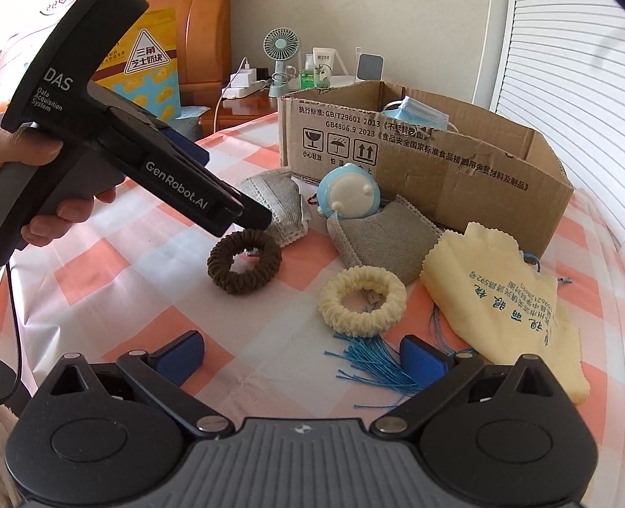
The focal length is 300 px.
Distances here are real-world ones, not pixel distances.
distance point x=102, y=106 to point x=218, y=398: 0.146 meters.
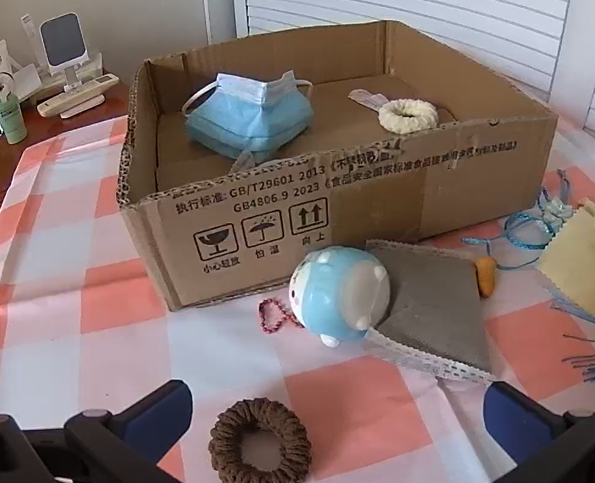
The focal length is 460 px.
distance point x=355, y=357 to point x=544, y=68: 0.446 meters.
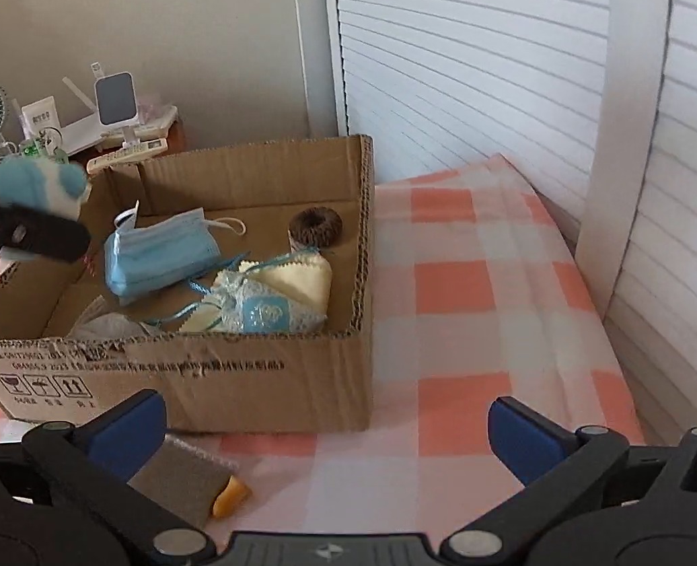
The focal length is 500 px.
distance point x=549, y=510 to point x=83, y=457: 0.081 meters.
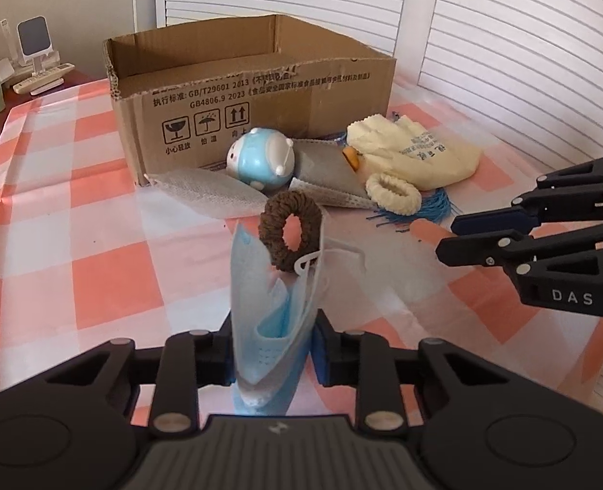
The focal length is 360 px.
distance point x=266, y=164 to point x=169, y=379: 0.184 meters.
